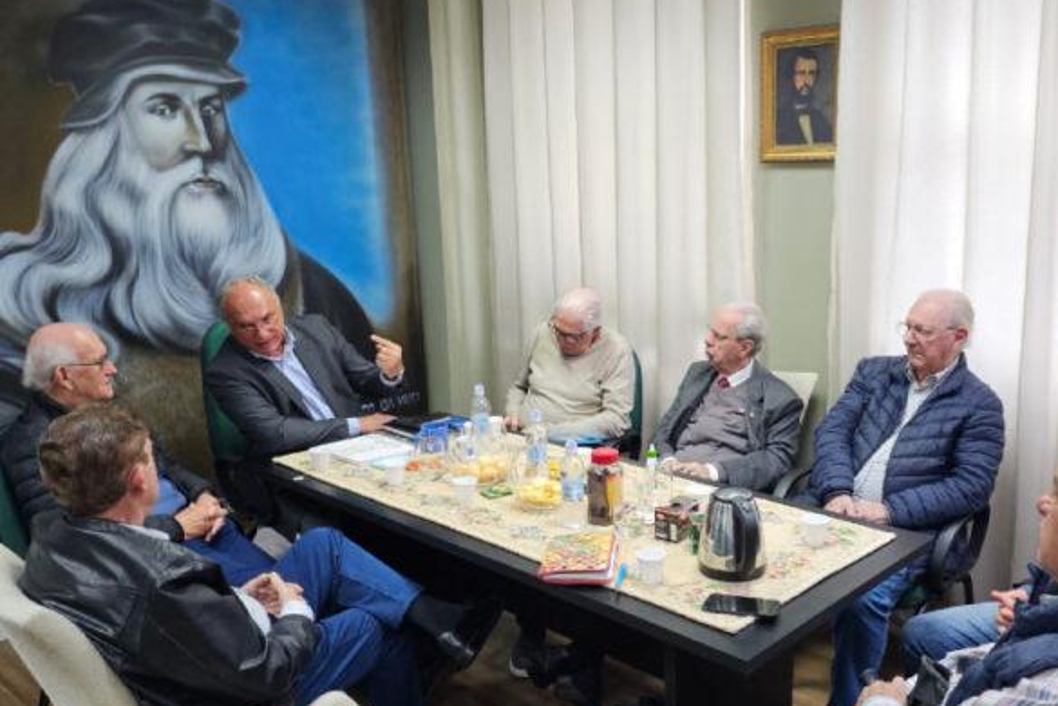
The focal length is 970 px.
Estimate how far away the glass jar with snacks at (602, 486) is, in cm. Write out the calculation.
Edges: (605, 446), (602, 526)
Actual size ≈ 19.5 cm
Apparent size = √((605 − 602)² + (526 − 446)²) = 80 px
Distance = focal length × actual size / apparent size = 970 × 19.5 / 80 = 236.4 cm
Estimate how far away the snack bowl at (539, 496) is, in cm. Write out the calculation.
Edges: (516, 494), (561, 494)
Actual size ≈ 11.6 cm
Apparent size = 561 − 516 = 45 px
Distance = focal length × actual size / apparent size = 970 × 11.6 / 45 = 250.0 cm
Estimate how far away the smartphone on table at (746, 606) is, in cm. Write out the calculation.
Edges: (704, 600), (780, 612)
Actual size ≈ 15.0 cm
Apparent size = √((780 − 704)² + (612 − 600)²) = 77 px
Distance = focal length × actual size / apparent size = 970 × 15.0 / 77 = 189.0 cm
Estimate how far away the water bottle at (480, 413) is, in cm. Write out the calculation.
Edges: (478, 382), (482, 438)
Actual size ≈ 17.1 cm
Apparent size = √((482 − 478)² + (438 − 382)²) = 56 px
Distance = focal length × actual size / apparent size = 970 × 17.1 / 56 = 296.2 cm
